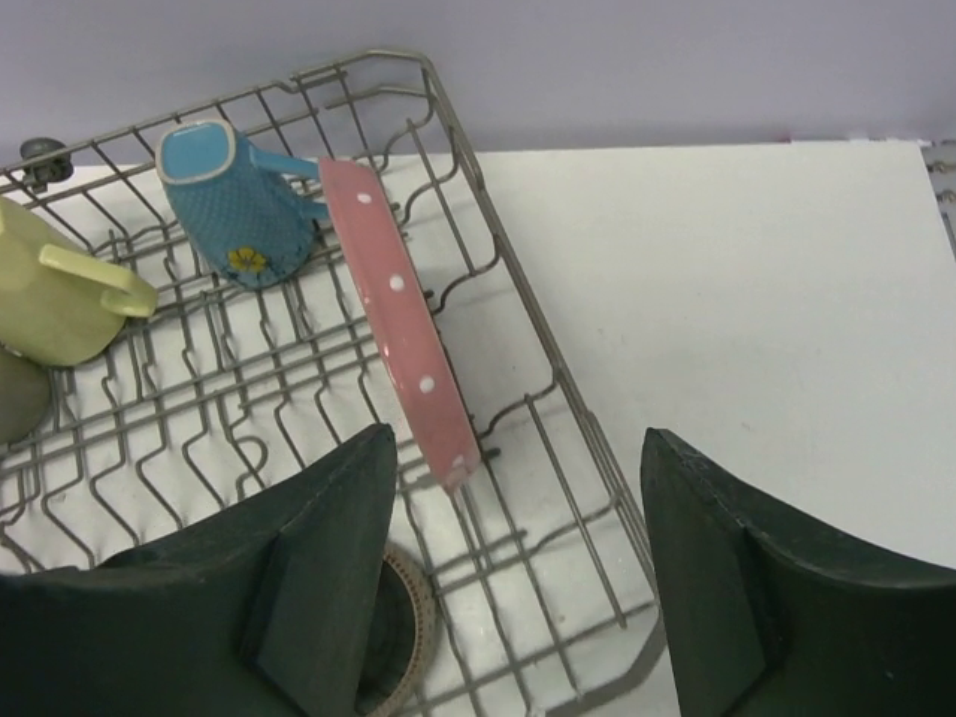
Sliding the camera sideways to get the light-blue mug out of the shot quickest, which way should it move, left or right? Format: JSON
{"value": "right"}
Measuring the gap starting at the gripper and ending at the light-blue mug, which direction would the ruler point, from the camera's view, left or right? Format: JSON
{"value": "left"}
